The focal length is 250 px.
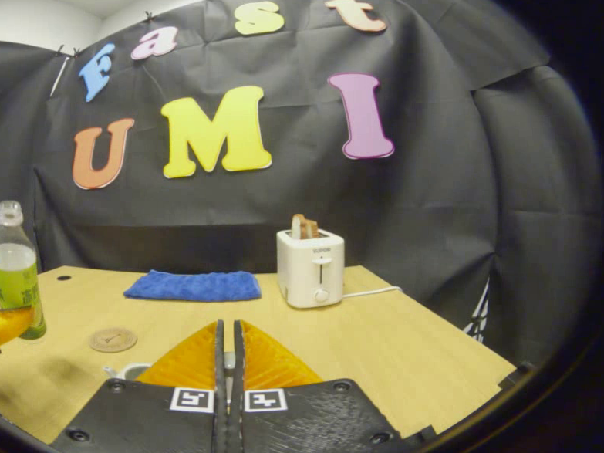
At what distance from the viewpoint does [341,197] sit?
694 millimetres

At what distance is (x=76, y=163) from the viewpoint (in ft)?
2.073

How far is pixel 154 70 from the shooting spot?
646 mm

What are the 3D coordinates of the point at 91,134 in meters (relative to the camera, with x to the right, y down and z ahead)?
(-0.806, -0.422, 0.638)

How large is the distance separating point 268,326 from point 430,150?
2.262ft

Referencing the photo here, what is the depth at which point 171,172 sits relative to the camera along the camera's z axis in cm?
68.2

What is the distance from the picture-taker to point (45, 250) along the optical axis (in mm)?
620

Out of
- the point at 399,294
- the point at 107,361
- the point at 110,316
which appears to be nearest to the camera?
the point at 107,361

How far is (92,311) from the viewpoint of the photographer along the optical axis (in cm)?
36.7

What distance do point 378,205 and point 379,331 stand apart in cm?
41.9

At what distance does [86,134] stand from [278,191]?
0.837 metres

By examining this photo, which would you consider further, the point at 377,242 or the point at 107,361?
the point at 377,242

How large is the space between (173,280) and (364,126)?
28.69 inches

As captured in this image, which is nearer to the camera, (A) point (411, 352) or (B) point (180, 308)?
(A) point (411, 352)

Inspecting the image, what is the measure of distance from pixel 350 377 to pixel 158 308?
432mm

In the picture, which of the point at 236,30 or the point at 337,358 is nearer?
the point at 337,358

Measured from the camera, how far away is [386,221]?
27.82 inches

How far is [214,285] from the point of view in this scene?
59.2 cm

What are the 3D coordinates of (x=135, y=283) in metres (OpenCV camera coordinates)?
(-0.445, 0.190, 0.546)

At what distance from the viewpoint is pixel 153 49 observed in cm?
63.7

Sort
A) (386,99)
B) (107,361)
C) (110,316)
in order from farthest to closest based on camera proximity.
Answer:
(386,99), (110,316), (107,361)

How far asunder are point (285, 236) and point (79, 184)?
0.824 meters

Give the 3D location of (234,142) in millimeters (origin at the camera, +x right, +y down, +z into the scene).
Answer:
(-192, -289, 680)
